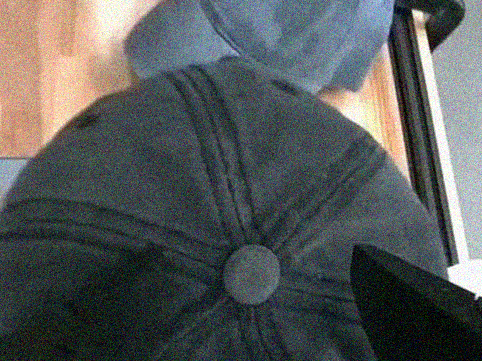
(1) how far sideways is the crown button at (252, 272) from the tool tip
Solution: 0.3 centimeters to the left, roughly.
